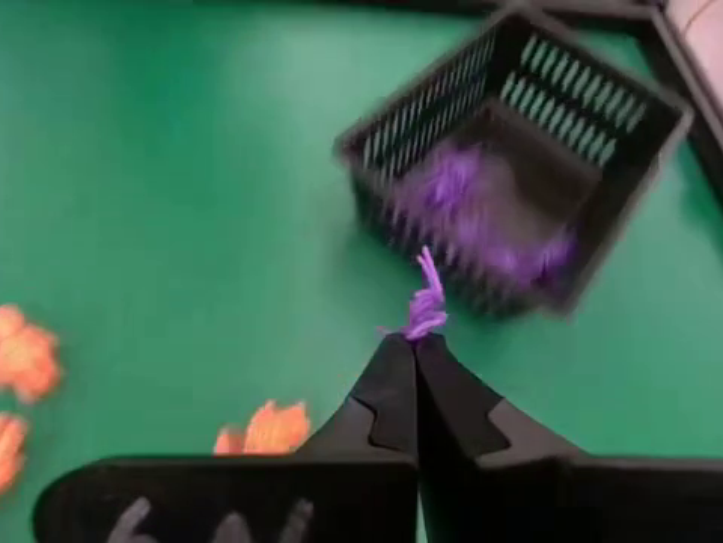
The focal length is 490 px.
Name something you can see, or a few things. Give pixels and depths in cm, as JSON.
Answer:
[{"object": "black bin", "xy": [518, 145], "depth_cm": 29.0}]

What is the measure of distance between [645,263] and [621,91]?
93 mm

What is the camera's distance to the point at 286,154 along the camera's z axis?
0.866 feet

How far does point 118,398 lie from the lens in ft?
0.632

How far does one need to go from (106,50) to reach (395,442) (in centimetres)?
30.7

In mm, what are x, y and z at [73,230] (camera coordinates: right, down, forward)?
(-133, -19, 226)

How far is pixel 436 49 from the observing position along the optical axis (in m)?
0.325

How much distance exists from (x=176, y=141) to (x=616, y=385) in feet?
0.820

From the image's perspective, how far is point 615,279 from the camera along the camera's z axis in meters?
0.255

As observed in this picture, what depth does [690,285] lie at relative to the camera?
0.853ft

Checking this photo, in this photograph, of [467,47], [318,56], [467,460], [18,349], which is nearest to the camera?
[467,460]

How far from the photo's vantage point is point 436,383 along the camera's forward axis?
0.080 metres

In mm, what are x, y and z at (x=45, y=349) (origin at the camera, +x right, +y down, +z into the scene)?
(-123, 30, 190)

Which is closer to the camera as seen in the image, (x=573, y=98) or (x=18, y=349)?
(x=18, y=349)

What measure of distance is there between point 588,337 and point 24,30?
35.1cm

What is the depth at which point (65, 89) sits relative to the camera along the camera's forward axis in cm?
26.5

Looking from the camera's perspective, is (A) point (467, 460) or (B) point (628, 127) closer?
(A) point (467, 460)

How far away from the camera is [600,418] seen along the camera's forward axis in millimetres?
216
